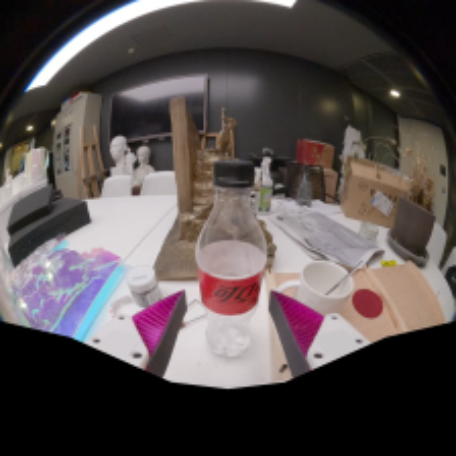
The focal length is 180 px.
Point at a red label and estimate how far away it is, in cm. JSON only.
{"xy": [224, 296], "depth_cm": 13.5}
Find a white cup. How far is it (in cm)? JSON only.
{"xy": [316, 279], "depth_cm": 27.4}
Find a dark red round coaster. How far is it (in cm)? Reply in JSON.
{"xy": [367, 302], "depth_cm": 25.9}
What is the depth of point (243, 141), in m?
2.078
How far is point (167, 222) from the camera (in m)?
0.614
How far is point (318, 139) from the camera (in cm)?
203.9
